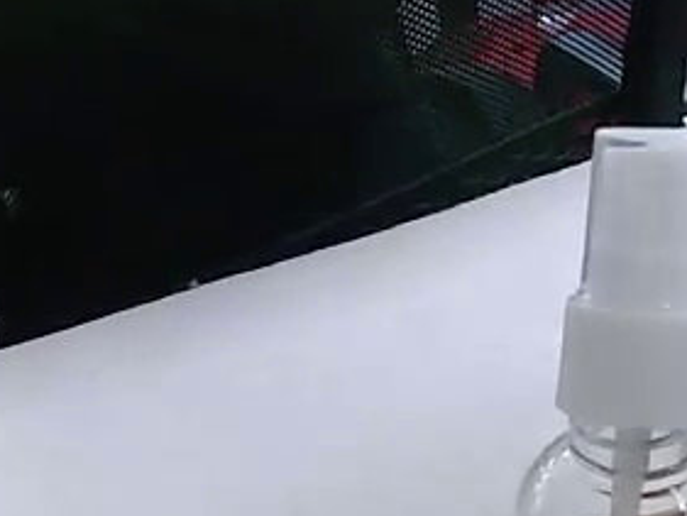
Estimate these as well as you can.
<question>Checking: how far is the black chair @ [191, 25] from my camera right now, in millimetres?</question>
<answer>604mm</answer>
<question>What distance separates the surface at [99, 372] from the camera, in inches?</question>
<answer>16.8in</answer>
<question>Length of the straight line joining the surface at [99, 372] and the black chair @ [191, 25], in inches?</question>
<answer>9.7in</answer>
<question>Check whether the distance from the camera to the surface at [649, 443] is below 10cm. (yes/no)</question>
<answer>no</answer>
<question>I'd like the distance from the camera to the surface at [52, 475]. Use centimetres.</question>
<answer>37.7cm</answer>
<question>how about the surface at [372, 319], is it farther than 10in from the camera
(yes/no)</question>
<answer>yes</answer>
